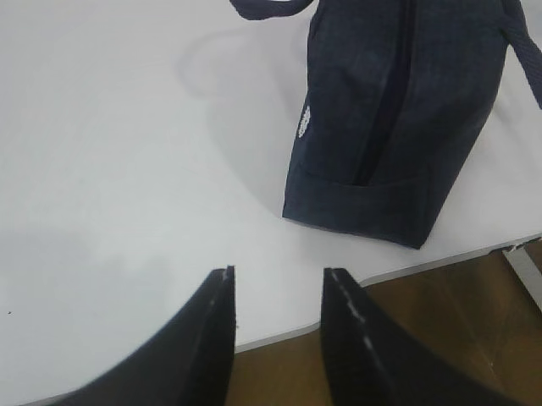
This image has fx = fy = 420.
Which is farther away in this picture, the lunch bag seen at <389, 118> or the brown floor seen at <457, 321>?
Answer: Of the lunch bag seen at <389, 118> and the brown floor seen at <457, 321>, the more remote from the camera is the brown floor.
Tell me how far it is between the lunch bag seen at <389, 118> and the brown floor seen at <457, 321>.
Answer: As the crow flies, the lunch bag seen at <389, 118> to the brown floor seen at <457, 321> is 0.955 m.
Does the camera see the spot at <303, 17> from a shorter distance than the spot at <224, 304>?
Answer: No
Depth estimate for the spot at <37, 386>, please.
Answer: The spot at <37, 386> lies at roughly 0.309 m from the camera.
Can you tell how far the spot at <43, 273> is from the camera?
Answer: The depth at the spot at <43, 273> is 0.361 m.
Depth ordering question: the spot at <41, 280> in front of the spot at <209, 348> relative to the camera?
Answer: No
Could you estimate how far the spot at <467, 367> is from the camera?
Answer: The spot at <467, 367> has a depth from the camera of 0.981 m.
